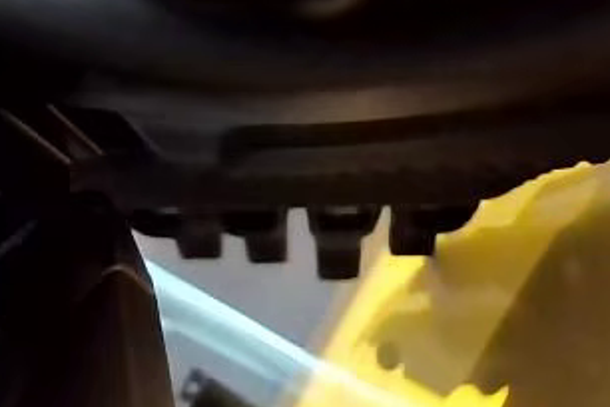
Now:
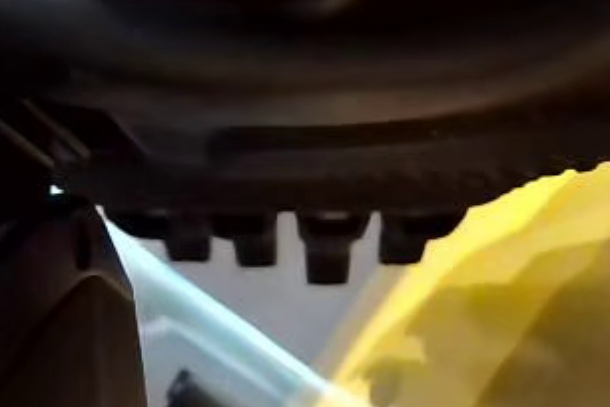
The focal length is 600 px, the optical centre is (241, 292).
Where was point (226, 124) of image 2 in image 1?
on the gripper
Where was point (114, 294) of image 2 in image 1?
on the gripper
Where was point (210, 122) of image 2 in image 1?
on the gripper
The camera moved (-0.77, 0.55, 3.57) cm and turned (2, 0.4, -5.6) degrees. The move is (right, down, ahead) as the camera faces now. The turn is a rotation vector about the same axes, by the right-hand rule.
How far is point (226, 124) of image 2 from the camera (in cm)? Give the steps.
Match in image 1: it moves with the camera, so can't triangulate
Depth ≈ 6.2 cm
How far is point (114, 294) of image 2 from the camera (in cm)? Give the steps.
Match in image 1: it moves with the camera, so can't triangulate
Depth ≈ 6.6 cm
